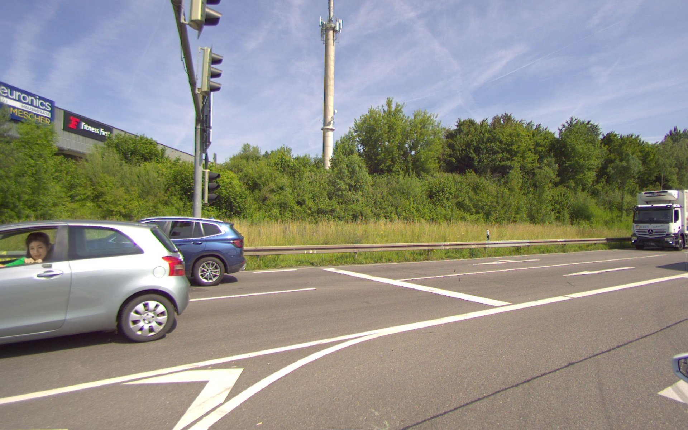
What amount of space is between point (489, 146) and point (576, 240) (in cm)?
2435

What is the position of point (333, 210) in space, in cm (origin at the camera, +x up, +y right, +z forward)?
(65, -119, 3198)

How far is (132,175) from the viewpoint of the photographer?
86.9ft

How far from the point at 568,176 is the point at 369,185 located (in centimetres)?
3006

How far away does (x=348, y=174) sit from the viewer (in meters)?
34.9

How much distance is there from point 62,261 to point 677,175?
80.7m

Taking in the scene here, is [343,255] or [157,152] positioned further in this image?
[157,152]

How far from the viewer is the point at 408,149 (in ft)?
144

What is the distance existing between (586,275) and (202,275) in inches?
420

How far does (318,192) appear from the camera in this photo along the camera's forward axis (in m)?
32.9

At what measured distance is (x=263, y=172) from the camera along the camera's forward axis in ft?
104

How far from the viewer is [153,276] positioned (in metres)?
4.48

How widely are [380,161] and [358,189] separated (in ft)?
28.9

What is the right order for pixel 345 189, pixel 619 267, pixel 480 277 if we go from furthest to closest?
pixel 345 189 → pixel 619 267 → pixel 480 277

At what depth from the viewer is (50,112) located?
3843 centimetres

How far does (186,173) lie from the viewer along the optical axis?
27.3m

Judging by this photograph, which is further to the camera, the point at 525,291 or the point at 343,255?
the point at 343,255

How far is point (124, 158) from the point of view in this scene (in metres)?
28.4

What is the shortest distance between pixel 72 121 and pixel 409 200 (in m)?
39.8

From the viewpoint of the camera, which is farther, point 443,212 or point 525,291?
point 443,212

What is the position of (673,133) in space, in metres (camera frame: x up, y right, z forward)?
(15.42, 62.08, 67.03)

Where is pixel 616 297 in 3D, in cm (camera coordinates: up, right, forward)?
(-158, 555, 725)

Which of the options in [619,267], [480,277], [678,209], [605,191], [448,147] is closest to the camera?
[480,277]
